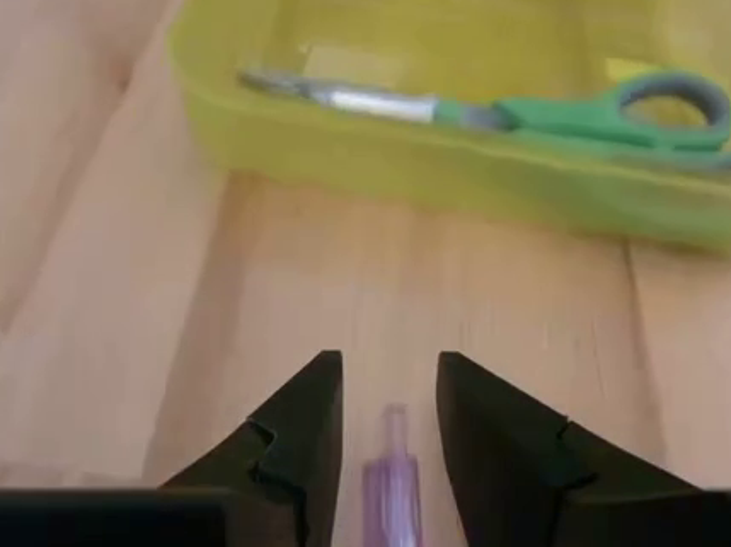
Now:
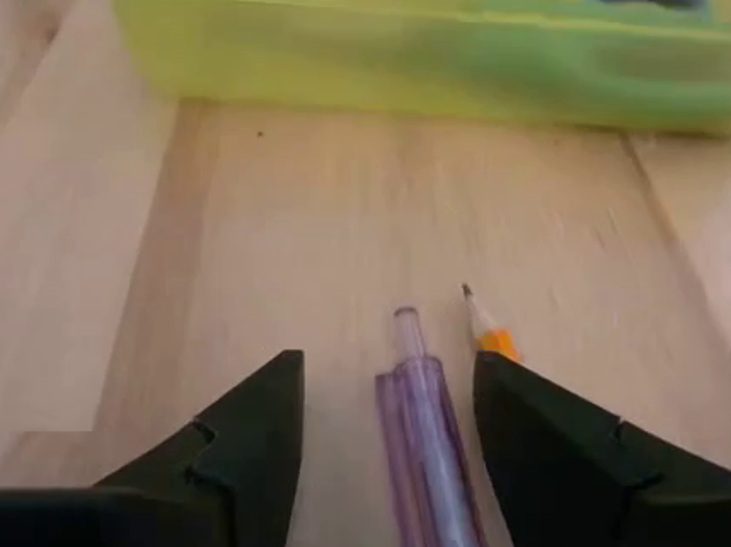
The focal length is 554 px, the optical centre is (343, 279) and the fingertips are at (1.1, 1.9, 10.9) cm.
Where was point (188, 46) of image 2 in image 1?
[241, 140]
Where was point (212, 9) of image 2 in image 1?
[264, 122]
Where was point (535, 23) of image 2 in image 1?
[552, 163]
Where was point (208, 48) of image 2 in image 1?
[259, 143]
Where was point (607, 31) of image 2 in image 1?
[617, 176]
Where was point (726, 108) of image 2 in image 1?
[720, 236]
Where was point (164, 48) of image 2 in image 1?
[220, 139]
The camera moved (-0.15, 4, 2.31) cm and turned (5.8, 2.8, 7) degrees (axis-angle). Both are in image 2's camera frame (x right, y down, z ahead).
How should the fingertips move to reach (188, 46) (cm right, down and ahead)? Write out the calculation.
Same point in image 1: (241, 140)
Lens distortion: small
Without the rotation = (241, 140) rotated by (-5.8, -2.8, -7) degrees = (202, 212)
Shift in y = 212 - 46 = 166 px
Pixels from centre = 212 - 279 = -67 px
Depth = (focal length * move down - pixels from centre * move ahead) / shift = (554 * 4 - (-67) * 2.31) / 166 = (2216 - (-154.77)) / 166 = 2370.77 / 166 = 14.3 cm
Right of the camera = (x - centre x) * depth / focal length = (188 - 343) * 14.3 / 554 = -4.0 cm
Down from the camera = (y - centre y) * depth / focal length = (46 - 279) * 14.3 / 554 = -6.0 cm
Offset = (right, down, depth) - fingertips = (-4.0, -6.0, 14.3) - (1.1, 1.9, 10.9) = (-5.1, -7.9, 3.4) cm
If I closed now, would that point be between the fingertips? no
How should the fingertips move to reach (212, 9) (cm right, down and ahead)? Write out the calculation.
Same point in image 1: (264, 122)
Lens distortion: small
Without the rotation = (264, 122) rotated by (-5.8, -2.8, -7) degrees = (223, 192)
Shift in y = 192 - 9 = 183 px
Pixels from centre = 192 - 279 = -87 px
Depth = (focal length * move down - pixels from centre * move ahead) / shift = (554 * 4 - (-87) * 2.31) / 183 = (2216 - (-200.97)) / 183 = 2416.97 / 183 = 13.2 cm
Right of the camera = (x - centre x) * depth / focal length = (212 - 343) * 13.2 / 554 = -3.1 cm
Down from the camera = (y - centre y) * depth / focal length = (9 - 279) * 13.2 / 554 = -6.4 cm
Offset = (right, down, depth) - fingertips = (-3.1, -6.4, 13.2) - (1.1, 1.9, 10.9) = (-4.2, -8.3, 2.3) cm
If I closed now, would that point be between the fingertips? no
